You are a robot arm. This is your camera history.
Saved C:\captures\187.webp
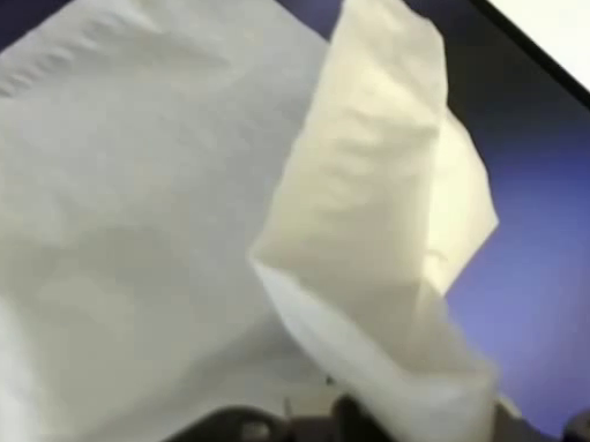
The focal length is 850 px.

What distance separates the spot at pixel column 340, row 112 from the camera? about 6.5 inches
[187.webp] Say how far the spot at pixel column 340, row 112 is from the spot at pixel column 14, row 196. about 3.6 inches
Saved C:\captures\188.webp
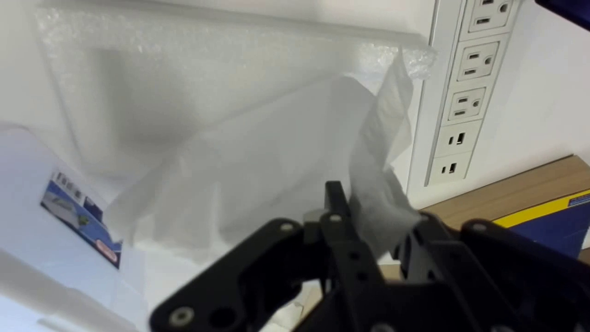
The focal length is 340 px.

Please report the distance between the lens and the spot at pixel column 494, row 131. about 11.9 inches
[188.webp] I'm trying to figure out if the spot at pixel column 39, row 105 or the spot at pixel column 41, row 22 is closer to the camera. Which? the spot at pixel column 41, row 22
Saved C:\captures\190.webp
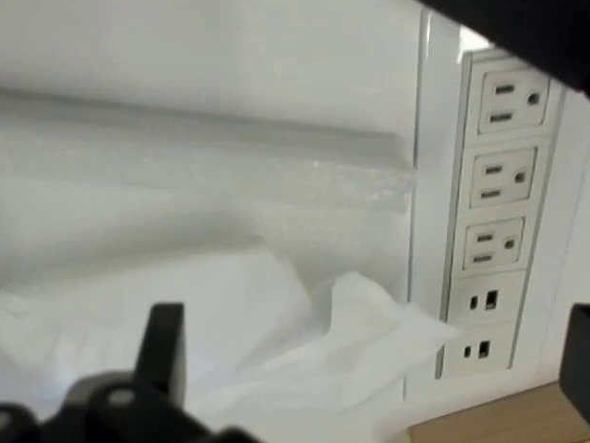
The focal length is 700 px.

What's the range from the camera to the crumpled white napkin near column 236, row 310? about 12.8 inches
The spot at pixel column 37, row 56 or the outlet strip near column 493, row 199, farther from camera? the outlet strip near column 493, row 199
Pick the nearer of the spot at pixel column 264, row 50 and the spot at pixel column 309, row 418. the spot at pixel column 264, row 50
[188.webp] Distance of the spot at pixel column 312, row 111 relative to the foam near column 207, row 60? about 2.8 inches
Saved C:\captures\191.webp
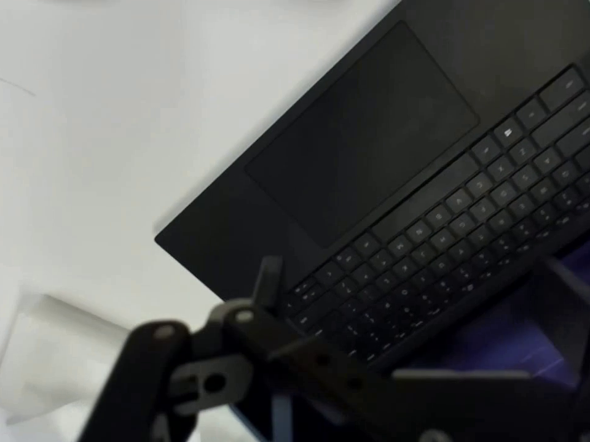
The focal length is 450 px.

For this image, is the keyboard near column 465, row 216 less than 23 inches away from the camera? yes
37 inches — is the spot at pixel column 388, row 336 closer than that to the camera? yes
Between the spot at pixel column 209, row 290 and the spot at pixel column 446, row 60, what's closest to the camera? the spot at pixel column 446, row 60
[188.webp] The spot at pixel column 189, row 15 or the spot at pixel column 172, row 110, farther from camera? the spot at pixel column 172, row 110
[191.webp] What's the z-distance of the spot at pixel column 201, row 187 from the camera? about 13.9 inches
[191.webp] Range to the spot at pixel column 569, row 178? about 13.0 inches
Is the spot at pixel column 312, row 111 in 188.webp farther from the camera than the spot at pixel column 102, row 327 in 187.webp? yes
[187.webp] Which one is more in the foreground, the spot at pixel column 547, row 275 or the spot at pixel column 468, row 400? the spot at pixel column 468, row 400
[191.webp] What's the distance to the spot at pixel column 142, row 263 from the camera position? about 15.3 inches
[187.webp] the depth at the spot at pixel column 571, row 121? about 9.2 inches
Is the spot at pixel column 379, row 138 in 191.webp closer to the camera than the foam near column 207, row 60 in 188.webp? no
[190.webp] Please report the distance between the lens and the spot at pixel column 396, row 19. about 10.4 inches
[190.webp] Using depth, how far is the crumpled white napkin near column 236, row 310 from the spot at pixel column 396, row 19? about 5.7 inches
